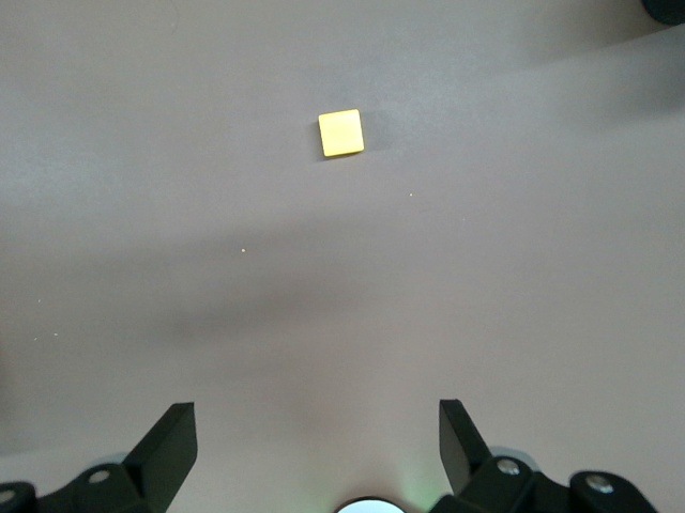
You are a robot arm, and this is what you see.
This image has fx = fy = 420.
Before the grasp: does the block fit within a 40 millimeters grip aperture? No
What distance is the block from the camera at (millimetres)? 507 millimeters
